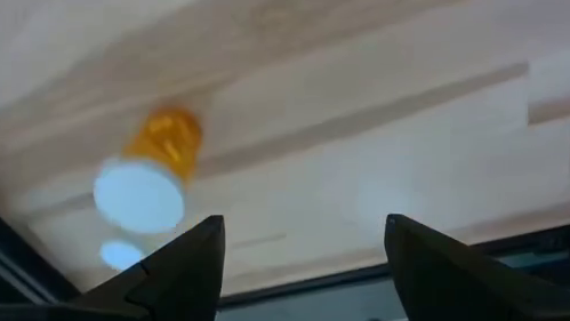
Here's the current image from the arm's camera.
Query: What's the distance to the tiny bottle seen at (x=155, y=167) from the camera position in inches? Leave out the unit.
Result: 6.9
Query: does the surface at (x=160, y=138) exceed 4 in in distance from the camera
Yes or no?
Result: Yes
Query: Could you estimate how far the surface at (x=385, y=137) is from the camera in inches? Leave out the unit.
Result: 9.2
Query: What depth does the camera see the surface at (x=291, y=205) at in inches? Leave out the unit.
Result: 10.5
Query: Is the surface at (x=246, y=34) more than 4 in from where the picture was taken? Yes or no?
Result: Yes
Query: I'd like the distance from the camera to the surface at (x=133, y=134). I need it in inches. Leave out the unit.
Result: 9.2
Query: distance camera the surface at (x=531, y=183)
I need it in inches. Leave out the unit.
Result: 9.9
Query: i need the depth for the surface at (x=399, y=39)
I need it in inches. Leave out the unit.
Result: 7.8
